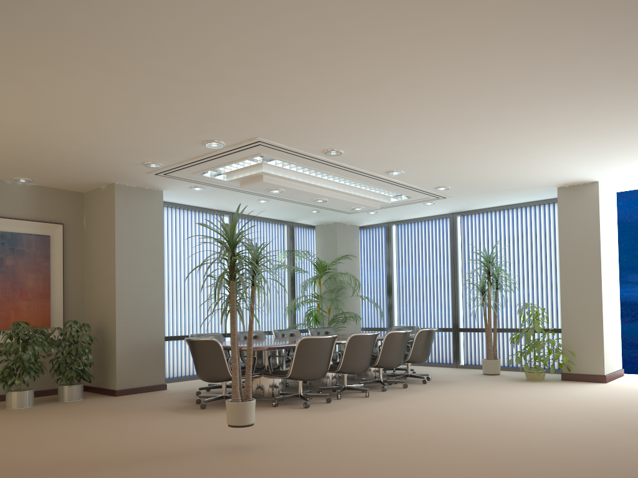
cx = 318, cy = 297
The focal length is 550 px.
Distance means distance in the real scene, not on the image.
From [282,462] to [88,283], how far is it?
17.9ft

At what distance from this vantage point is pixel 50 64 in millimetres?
4141

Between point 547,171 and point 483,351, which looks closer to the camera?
point 547,171

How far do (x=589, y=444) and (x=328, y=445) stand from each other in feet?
7.07

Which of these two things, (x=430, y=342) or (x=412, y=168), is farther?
(x=430, y=342)

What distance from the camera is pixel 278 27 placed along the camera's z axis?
367cm

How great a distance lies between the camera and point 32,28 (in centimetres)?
363

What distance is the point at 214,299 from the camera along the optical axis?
10114 millimetres

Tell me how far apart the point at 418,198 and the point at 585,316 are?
3.24 metres

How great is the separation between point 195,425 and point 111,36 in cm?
362

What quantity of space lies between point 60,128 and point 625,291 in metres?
32.9

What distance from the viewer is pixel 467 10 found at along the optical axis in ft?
11.5

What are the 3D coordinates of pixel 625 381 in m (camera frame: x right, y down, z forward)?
(4.65, 1.28, 8.32)

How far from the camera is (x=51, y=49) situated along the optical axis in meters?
3.91

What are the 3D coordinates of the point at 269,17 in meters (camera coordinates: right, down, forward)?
(-0.32, -1.80, 3.54)

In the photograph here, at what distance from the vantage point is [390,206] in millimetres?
9970

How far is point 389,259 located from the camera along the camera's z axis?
11751 mm

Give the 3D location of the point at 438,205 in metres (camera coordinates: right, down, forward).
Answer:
(2.16, -1.67, 9.94)

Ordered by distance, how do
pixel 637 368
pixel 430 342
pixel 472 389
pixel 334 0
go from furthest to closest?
pixel 637 368 > pixel 430 342 > pixel 472 389 > pixel 334 0

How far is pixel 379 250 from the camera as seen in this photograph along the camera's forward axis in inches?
477

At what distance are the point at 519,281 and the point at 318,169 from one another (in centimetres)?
482

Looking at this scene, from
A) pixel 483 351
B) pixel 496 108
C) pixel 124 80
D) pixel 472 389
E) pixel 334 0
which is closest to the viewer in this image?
pixel 334 0
